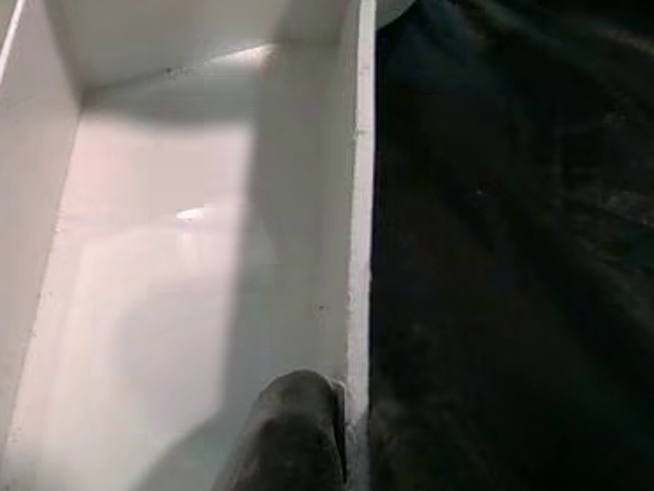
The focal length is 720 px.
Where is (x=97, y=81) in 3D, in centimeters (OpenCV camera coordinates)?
(-5.6, -4.0, 17.4)

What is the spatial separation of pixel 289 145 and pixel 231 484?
108 mm

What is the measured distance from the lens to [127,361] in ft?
0.439

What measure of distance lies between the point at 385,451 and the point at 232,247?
0.275ft

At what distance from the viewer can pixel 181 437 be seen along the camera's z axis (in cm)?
12.4

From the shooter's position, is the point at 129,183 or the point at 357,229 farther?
the point at 129,183

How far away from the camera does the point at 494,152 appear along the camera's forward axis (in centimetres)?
15.3

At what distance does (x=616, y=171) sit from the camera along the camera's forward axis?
15.0 cm

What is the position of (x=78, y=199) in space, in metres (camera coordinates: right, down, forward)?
(-0.055, -0.010, 0.156)

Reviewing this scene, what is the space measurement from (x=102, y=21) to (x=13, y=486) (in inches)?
4.12

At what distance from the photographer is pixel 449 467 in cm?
6.9

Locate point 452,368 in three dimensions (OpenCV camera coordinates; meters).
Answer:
(0.024, 0.024, 0.140)

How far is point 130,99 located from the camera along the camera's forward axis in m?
0.174

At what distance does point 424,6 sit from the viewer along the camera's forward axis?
168mm

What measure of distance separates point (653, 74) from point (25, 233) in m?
0.138

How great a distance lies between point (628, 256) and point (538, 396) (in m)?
0.031

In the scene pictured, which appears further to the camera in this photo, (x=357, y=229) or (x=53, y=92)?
(x=53, y=92)

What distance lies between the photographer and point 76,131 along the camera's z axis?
16.8 centimetres

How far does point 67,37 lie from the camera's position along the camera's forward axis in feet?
0.534

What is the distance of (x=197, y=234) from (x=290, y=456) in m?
0.089
